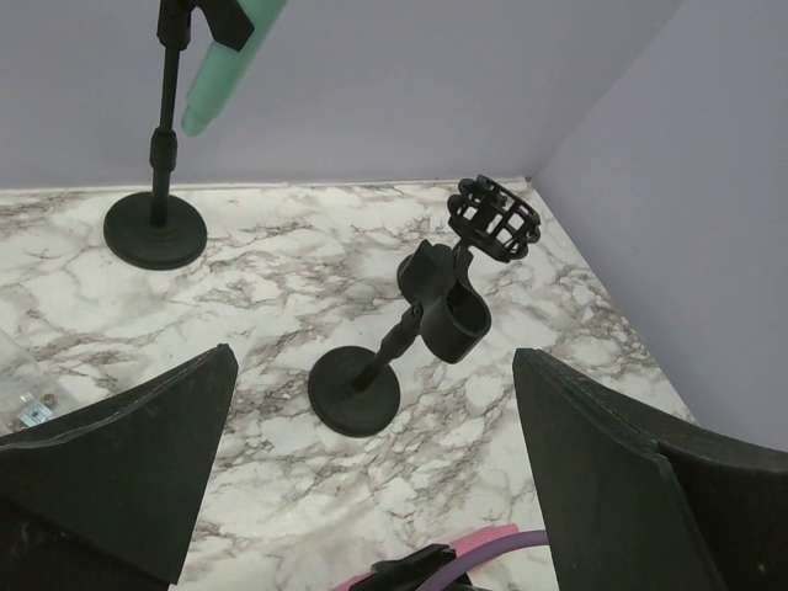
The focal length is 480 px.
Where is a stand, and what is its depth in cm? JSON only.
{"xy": [353, 387], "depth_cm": 54.5}
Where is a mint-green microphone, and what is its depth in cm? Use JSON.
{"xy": [223, 68], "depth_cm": 38.9}
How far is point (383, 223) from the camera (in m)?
0.745
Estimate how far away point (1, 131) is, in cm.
47.7
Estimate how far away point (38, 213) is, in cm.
52.2
